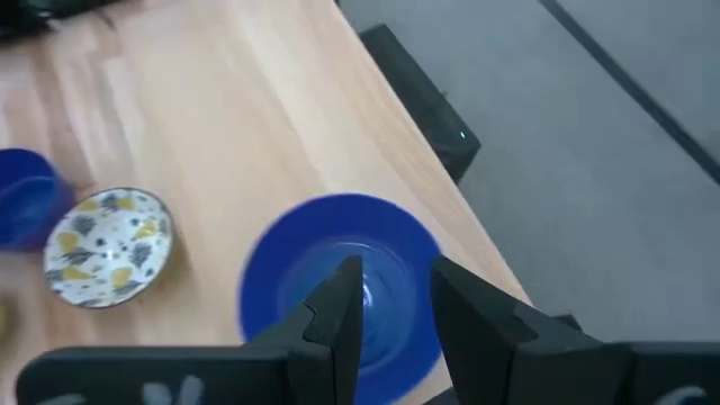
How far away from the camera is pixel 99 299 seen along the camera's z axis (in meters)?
0.344

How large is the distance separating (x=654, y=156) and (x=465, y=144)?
110.0cm

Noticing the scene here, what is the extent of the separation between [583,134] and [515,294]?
152.5 cm

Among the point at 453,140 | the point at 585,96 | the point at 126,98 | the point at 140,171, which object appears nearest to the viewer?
the point at 140,171

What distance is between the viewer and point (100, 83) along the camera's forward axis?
0.491 metres

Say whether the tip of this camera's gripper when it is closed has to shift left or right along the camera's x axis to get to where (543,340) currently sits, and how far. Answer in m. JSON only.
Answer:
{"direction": "right", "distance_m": 0.019}

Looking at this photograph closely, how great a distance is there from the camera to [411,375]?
0.596ft

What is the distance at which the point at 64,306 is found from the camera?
1.253 ft

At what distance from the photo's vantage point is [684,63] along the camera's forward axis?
5.371 feet

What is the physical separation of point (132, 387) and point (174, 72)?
338 millimetres

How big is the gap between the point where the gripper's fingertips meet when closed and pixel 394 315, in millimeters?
106

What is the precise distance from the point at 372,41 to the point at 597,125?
108.9 centimetres

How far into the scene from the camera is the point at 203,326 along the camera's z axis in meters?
0.376

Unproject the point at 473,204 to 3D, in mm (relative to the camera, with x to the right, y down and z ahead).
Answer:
(418, 0, 1368)

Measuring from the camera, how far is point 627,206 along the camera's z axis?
1371mm

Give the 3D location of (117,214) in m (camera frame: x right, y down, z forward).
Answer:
(-0.262, 0.011, 0.389)

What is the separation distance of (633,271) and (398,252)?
1.425m

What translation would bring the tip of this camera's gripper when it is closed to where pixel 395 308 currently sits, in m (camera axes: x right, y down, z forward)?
(0.009, 0.041, 0.098)

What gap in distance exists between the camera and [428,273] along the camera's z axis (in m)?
0.209

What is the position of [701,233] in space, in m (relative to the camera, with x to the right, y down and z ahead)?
(1.252, 0.108, 1.332)

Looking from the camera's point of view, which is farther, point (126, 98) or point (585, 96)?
point (585, 96)

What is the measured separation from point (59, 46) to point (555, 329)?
2.268 feet

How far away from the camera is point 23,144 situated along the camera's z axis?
45.4 centimetres

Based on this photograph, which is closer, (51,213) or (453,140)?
(51,213)

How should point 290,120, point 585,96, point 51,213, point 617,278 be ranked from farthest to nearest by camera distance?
point 585,96, point 617,278, point 51,213, point 290,120

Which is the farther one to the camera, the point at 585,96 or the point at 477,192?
the point at 585,96

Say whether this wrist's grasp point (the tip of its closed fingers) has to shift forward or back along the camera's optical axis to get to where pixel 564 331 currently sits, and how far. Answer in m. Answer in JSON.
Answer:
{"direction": "back", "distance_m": 0.047}
